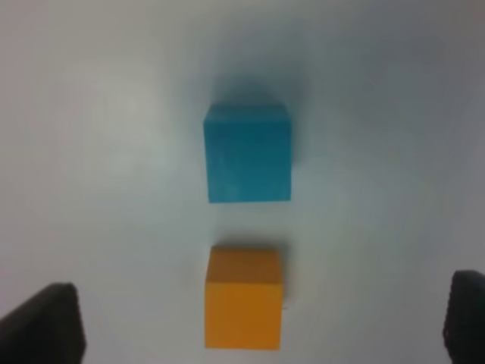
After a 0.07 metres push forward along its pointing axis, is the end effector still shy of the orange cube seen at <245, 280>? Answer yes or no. Yes
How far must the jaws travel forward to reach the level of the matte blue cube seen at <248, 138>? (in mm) 107 millimetres
